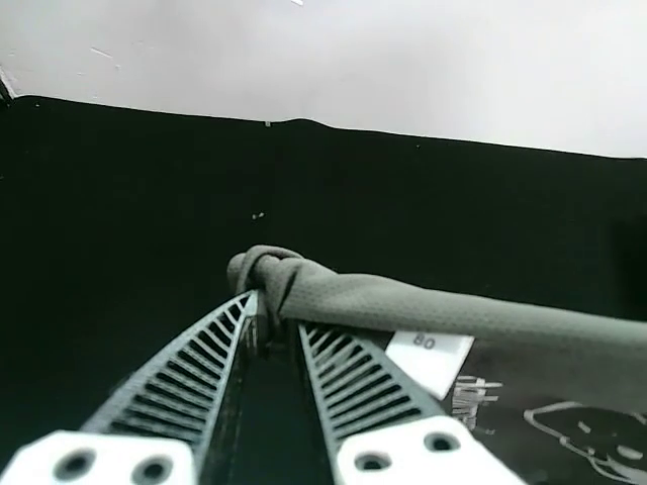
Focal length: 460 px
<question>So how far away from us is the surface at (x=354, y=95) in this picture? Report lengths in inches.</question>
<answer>21.8 inches</answer>
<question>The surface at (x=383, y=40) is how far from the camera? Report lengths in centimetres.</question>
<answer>50.9 centimetres</answer>
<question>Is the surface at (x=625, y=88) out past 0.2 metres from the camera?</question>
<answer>yes</answer>
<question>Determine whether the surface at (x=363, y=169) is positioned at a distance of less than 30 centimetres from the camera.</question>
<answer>no</answer>
